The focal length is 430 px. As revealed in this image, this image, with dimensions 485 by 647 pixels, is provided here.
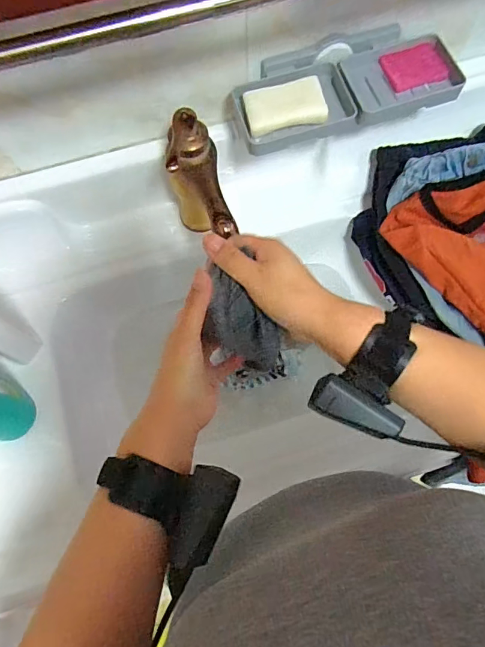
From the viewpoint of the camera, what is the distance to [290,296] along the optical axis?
34.9 cm

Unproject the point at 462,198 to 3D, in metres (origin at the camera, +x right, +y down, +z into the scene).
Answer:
(0.292, -0.166, 0.574)

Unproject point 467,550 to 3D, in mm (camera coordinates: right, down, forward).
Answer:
(104, 106, 201)

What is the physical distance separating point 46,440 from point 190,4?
0.54 meters

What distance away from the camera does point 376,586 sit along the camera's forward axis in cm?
19.7

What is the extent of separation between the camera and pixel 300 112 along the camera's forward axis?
492 millimetres

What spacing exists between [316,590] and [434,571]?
2.14 inches

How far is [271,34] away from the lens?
489mm

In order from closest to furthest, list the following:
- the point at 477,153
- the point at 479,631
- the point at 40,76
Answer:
the point at 479,631
the point at 40,76
the point at 477,153

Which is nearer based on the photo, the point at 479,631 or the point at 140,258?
the point at 479,631

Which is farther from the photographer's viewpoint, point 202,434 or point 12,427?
point 202,434

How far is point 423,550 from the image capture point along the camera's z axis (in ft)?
0.68

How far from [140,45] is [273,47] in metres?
0.15

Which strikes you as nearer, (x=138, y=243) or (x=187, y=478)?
(x=187, y=478)

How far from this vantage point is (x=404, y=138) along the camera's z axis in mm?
662

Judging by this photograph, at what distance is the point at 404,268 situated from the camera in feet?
1.84

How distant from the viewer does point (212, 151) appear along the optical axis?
0.52 metres

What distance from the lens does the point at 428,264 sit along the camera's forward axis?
1.714ft

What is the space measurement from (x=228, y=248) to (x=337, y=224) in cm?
35.2

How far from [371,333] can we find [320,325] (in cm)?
3.9

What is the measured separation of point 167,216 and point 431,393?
438 mm

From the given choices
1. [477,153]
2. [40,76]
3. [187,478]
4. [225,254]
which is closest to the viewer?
[187,478]

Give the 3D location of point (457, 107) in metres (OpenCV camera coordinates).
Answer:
(0.319, -0.322, 0.642)
